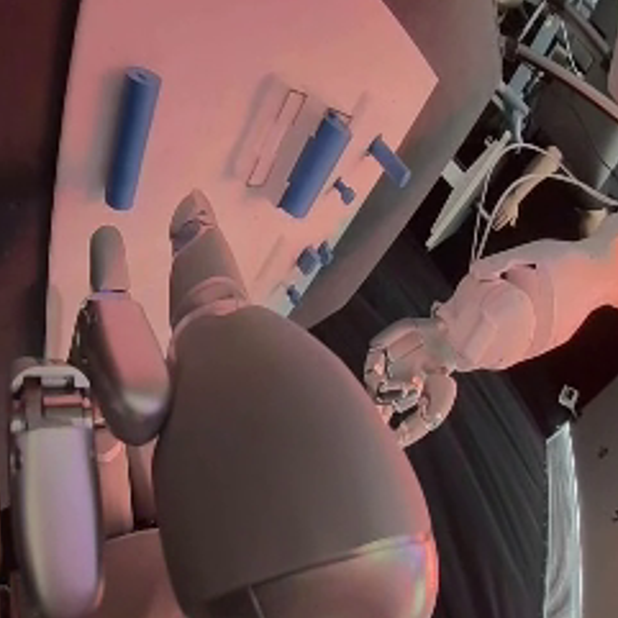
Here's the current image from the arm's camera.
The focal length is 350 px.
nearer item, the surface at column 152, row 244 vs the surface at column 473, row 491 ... The surface at column 152, row 244.
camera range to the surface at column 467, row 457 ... 171.1 cm.
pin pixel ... column 132, row 137
